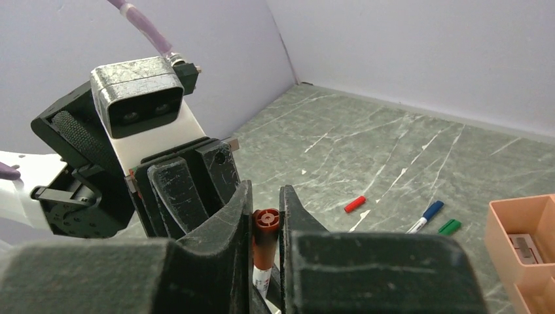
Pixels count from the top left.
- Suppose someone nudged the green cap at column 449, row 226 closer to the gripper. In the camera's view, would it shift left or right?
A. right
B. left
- B. left
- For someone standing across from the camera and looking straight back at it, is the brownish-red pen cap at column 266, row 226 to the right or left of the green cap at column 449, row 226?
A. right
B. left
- A. right
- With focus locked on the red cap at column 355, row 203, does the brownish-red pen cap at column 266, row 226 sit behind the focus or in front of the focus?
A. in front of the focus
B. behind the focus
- A. in front of the focus
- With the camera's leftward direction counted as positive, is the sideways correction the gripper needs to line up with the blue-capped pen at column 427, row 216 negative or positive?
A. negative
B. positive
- A. negative
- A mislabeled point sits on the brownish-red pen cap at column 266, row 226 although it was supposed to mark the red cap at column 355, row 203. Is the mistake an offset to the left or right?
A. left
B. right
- A. left
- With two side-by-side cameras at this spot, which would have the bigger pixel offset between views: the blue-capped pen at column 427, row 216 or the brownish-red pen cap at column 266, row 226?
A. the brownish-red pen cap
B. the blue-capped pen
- A. the brownish-red pen cap
